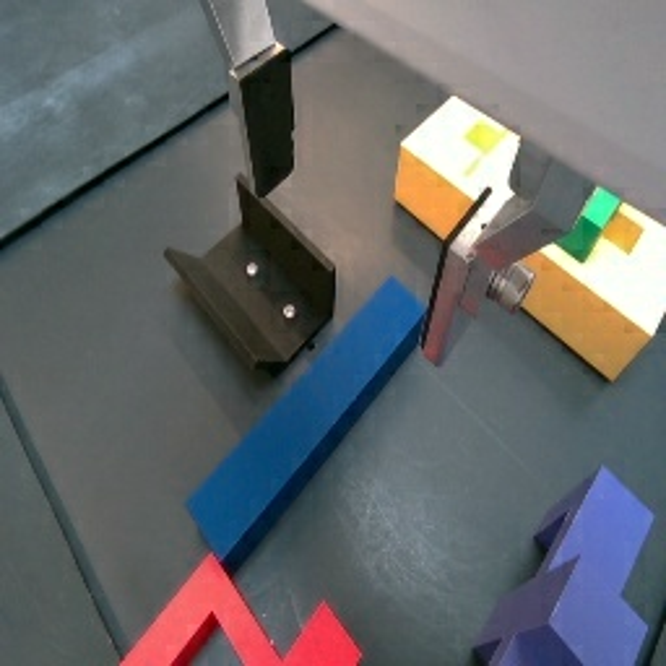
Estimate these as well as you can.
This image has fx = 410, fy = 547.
Do you think the surface at column 440, row 469 or the board located at column 440, row 170 is closer to the camera?
Answer:
The surface at column 440, row 469 is closer to the camera.
What is the depth value of the dark fixture located at column 256, row 287?
Answer:
Depth: 14 inches.
With the surface at column 19, row 443 as zero, what's the depth of the surface at column 212, row 84?
Answer:
The gap is 8 inches.
depth check: the surface at column 386, row 269 vs the surface at column 188, row 565, which is farther
Answer:
The surface at column 386, row 269 is the farther one.
What is the distance between the camera and the surface at column 253, row 120?
Answer:
It's about 7 inches away.
